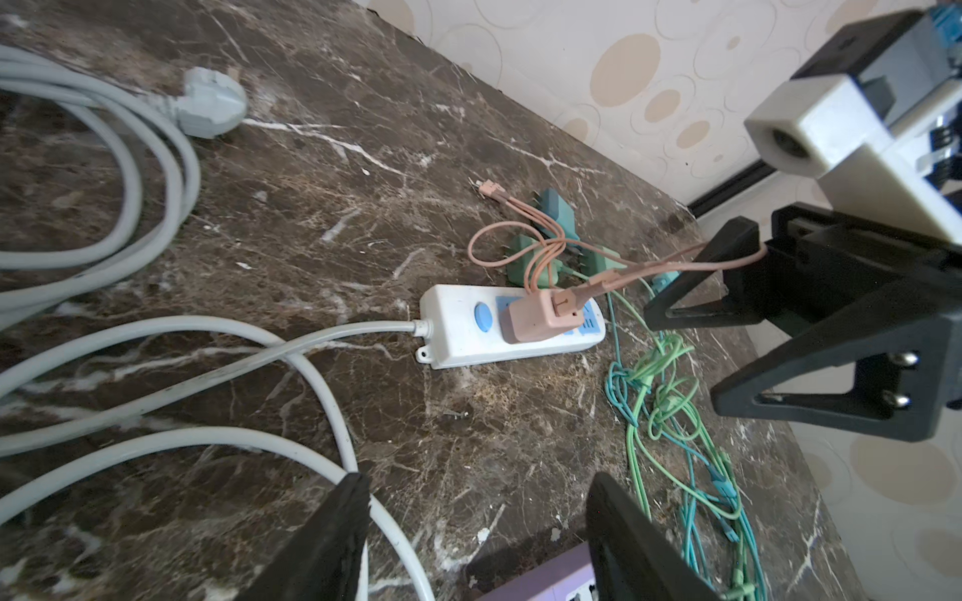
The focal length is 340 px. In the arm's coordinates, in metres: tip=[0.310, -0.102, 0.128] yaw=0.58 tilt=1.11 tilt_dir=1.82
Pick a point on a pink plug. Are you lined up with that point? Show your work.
Pink plug: pixel (540, 322)
Where the gripper would land, going straight down: (350, 507)
Gap right in the image: about 0.088 m
Gap up in the image: about 0.098 m
Image right, in the arm's axes = (cos(yaw), sin(yaw)) = (cos(0.58), sin(0.58)) = (0.836, 0.548)
Image up, in the arm's axes = (-sin(yaw), cos(yaw)) = (-0.548, 0.836)
Move = gap right * image right + gap up * image up = 0.088 * (0.836, 0.548) + 0.098 * (-0.548, 0.836) = (0.020, 0.130) m
Target = tip + move = (0.310, -0.102) + (0.020, 0.130) = (0.330, 0.028) m
Length of the move = sqrt(0.020^2 + 0.130^2) = 0.132 m
Lined up (within 0.02 m)? 0.132 >= 0.02, so no
